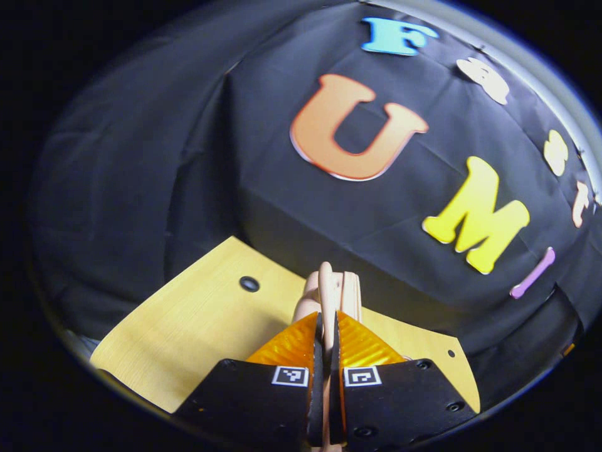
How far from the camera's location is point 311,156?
0.405m

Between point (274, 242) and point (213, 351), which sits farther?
point (274, 242)

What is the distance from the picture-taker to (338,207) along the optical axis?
0.432 metres

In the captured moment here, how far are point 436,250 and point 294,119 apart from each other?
49.5cm

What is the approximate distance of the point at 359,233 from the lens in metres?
0.442

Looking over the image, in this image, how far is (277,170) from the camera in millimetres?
434

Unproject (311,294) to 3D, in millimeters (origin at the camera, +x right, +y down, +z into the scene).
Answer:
(10, 82, 200)

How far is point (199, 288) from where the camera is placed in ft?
1.113

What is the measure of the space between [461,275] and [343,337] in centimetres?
54.3

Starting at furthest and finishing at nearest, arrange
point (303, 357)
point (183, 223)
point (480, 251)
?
point (183, 223)
point (480, 251)
point (303, 357)

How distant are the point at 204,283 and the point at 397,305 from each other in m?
0.519

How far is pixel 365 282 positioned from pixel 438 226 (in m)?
0.253

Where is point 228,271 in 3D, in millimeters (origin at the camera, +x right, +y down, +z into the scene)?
(-169, 116, 426)

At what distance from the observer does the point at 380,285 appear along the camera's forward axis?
483 mm

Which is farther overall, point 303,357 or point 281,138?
point 281,138

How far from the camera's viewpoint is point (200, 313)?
292 mm

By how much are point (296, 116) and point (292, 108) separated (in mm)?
26

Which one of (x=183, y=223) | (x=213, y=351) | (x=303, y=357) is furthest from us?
(x=183, y=223)

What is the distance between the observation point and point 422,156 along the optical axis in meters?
0.350

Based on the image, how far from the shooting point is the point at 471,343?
490mm

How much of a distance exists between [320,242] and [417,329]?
1.636 feet

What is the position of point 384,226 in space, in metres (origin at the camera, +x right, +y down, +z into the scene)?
(0.188, 0.002, 0.424)

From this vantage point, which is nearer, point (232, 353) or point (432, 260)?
point (232, 353)
